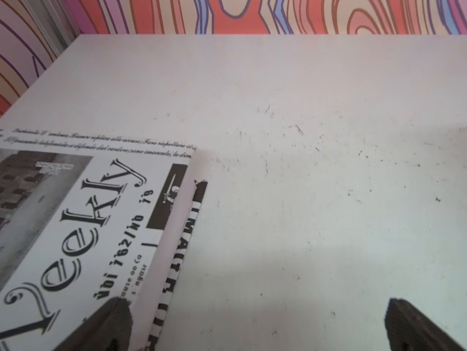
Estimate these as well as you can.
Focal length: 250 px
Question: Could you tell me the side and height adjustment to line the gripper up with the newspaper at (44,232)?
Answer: Left: 4.8 inches, up: 0.1 inches.

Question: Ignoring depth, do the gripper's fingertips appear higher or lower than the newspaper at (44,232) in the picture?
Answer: Lower.

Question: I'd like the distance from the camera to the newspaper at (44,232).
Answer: About 5.2 inches.

